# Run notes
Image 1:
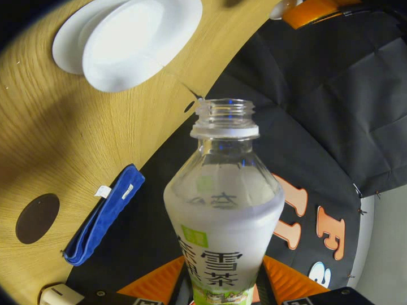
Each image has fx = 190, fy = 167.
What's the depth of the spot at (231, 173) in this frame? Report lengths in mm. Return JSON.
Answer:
{"estimate_mm": 76}
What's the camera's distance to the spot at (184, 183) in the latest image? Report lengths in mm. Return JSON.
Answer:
{"estimate_mm": 78}
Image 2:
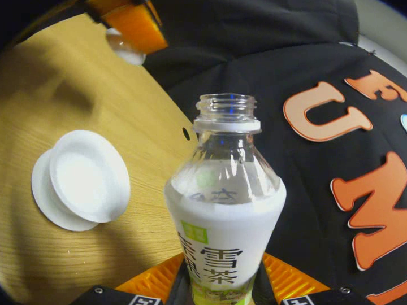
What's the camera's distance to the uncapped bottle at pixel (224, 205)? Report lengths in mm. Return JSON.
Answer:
{"estimate_mm": 65}
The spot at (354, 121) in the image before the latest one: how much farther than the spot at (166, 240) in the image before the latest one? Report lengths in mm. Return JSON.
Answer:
{"estimate_mm": 145}
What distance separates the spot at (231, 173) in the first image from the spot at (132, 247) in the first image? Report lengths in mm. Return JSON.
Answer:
{"estimate_mm": 534}
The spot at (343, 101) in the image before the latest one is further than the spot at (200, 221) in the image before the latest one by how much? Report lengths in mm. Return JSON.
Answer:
{"estimate_mm": 570}
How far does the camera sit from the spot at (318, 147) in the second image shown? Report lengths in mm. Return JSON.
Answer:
{"estimate_mm": 506}
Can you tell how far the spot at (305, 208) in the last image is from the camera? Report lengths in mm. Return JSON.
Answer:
{"estimate_mm": 447}
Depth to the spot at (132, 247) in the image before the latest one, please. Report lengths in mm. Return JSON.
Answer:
{"estimate_mm": 444}
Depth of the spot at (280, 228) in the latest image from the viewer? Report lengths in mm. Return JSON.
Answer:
{"estimate_mm": 456}
